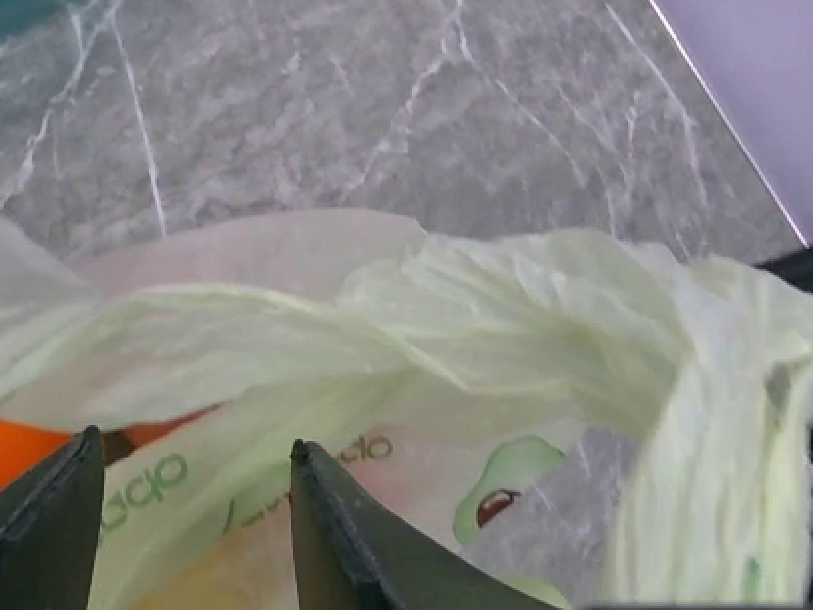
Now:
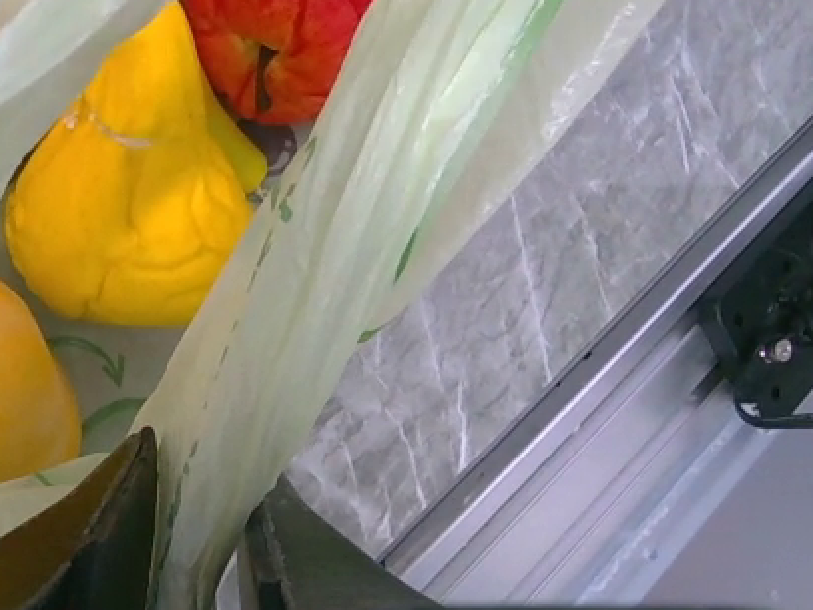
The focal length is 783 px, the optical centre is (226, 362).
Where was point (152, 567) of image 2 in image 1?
on the gripper
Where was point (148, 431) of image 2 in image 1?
on the gripper
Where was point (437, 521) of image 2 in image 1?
out of view
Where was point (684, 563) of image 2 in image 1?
out of view
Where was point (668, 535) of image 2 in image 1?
out of view
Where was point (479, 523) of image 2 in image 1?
out of view
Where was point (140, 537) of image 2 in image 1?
on the gripper
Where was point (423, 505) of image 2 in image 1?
out of view
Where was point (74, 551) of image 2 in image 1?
on the gripper
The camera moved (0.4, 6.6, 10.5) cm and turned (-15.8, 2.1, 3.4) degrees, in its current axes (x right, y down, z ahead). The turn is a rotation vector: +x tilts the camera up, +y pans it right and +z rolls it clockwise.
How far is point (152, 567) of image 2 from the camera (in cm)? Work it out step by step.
In image 1: it moves with the camera, so can't triangulate
Depth ≈ 11.8 cm
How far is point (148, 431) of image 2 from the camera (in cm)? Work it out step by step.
In image 1: it moves with the camera, so can't triangulate
Depth ≈ 14.5 cm
